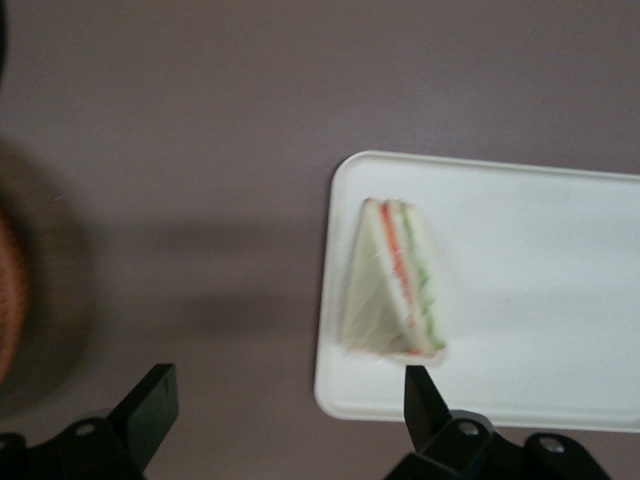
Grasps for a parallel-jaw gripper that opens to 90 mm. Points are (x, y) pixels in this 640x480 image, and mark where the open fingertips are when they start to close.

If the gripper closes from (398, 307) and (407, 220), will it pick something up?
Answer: No

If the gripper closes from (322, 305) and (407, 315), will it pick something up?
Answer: No

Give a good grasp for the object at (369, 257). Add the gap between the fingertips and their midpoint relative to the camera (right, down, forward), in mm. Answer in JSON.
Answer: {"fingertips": [[366, 318], [449, 297]], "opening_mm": 77, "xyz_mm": [77, 57, 350]}

